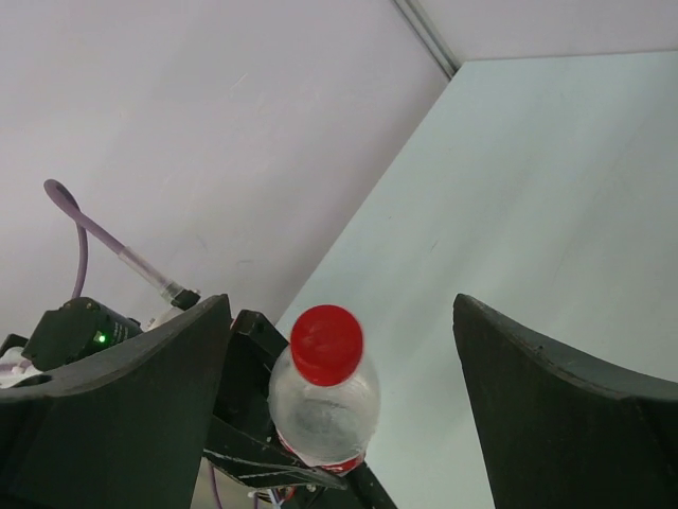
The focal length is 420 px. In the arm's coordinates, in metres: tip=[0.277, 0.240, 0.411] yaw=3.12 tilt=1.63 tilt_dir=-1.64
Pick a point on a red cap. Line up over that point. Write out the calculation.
Red cap: at (325, 338)
Going straight down, the gripper lands at: (632, 508)
Error right in the image ≈ -0.023 m
Error up in the image ≈ 0.004 m
Image right, in the arm's axes = (cos(yaw), sin(yaw)) = (cos(3.12), sin(3.12)) = (-1.000, 0.022)
Image up, in the arm's axes = (-sin(yaw), cos(yaw)) = (-0.022, -1.000)
Move = error right × image right + error up × image up = -0.023 × (-1.000, 0.022) + 0.004 × (-0.022, -1.000) = (0.023, -0.005) m
Goal = tip + move = (0.277, 0.240) + (0.023, -0.005) = (0.300, 0.235) m
Distance to move = √(0.023² + (-0.005)²) = 0.024 m
Lined up before the move (within 0.02 m)? 0.024 ≥ 0.02, so no
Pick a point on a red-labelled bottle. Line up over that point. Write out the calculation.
Red-labelled bottle: at (316, 400)
Going straight down, the gripper lands at: (632, 508)
Error right in the image ≈ -0.077 m
Error up in the image ≈ 0.010 m
Image right, in the arm's axes = (cos(yaw), sin(yaw)) = (cos(3.12), sin(3.12)) = (-1.000, 0.022)
Image up, in the arm's axes = (-sin(yaw), cos(yaw)) = (-0.022, -1.000)
Move = error right × image right + error up × image up = -0.077 × (-1.000, 0.022) + 0.010 × (-0.022, -1.000) = (0.077, -0.012) m
Goal = tip + move = (0.277, 0.240) + (0.077, -0.012) = (0.354, 0.228) m
Distance to move = √(0.077² + (-0.012)²) = 0.078 m
Lined up before the move (within 0.02 m)? 0.078 ≥ 0.02, so no
